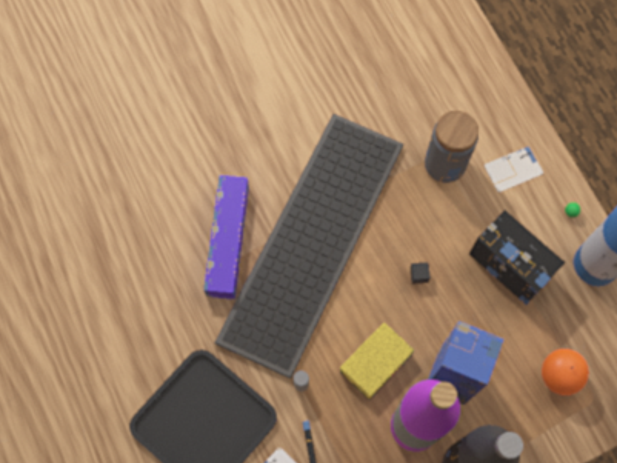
How much further away from here is the point at (320, 313) than the point at (483, 342)? Report lengths in centimeters. Spell it out. -> nineteen centimetres
How far off is the point at (440, 140) from whoever took this picture? Report lengths in centimeters. Spell it out. -> one hundred thirty-four centimetres
Tell me how far into the scene the jar at (451, 146) sits, measured from the camera. Report lengths in centimeters. Spell it out. -> one hundred thirty-three centimetres
